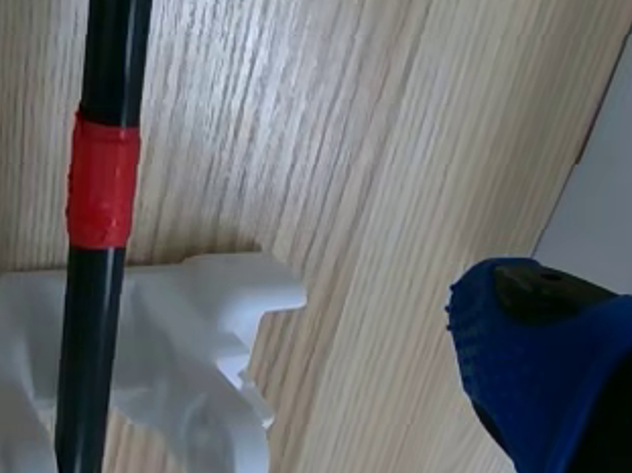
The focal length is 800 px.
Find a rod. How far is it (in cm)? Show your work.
Pixel: (94, 169)
Opposite edges: (71, 196), (131, 202)
Size in the image = √((131 - 71)² + (202 - 196)²) = 60 px
Real size ≈ 1.2 cm
Depth = focal length · real size / size in the image = 800 · 1.2 / 60 = 16.0 cm
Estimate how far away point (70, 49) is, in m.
0.169
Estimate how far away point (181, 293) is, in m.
0.195
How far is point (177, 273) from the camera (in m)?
0.199
